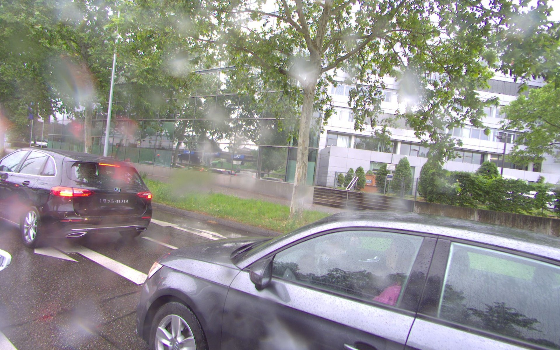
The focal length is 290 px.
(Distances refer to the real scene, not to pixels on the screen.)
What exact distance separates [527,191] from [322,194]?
429 inches

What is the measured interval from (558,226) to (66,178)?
1817 cm

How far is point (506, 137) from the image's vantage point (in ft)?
60.8

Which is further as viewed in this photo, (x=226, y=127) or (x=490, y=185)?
(x=226, y=127)

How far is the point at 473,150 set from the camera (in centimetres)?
4548

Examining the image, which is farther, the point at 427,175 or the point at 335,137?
the point at 335,137

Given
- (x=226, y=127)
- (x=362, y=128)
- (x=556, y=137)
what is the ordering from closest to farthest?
1. (x=362, y=128)
2. (x=556, y=137)
3. (x=226, y=127)

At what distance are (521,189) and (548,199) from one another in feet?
3.95

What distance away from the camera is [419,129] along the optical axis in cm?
815

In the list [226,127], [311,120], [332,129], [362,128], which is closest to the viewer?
[311,120]

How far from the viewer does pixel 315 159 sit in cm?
1935

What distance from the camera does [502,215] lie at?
14110mm

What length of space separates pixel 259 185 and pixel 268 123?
39.1ft

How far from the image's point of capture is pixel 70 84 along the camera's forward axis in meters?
16.6

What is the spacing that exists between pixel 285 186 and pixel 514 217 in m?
12.9

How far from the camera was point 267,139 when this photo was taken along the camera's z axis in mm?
29658

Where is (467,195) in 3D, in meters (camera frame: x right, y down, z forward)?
(9.81, 0.63, 15.16)

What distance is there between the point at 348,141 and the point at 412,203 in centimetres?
3025

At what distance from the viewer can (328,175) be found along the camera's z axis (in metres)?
37.6

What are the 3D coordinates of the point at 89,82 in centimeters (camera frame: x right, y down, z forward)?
(-1062, -537, 1592)

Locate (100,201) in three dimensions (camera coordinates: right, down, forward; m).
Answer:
(-2.92, 0.30, 4.66)

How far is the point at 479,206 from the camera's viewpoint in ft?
49.4

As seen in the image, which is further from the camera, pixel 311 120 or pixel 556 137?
pixel 556 137
